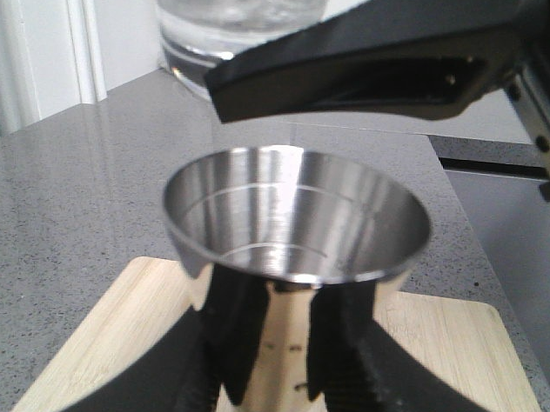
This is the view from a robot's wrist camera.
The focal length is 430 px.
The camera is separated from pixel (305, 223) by 13.5 cm.
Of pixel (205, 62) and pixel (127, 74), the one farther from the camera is pixel (127, 74).
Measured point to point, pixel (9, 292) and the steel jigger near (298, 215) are 28.1 cm apart.
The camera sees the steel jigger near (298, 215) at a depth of 13.4 cm.
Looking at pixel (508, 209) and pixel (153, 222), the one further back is pixel (508, 209).
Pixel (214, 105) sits 11.3 cm from the camera.
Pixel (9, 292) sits 32.0 cm from the camera.
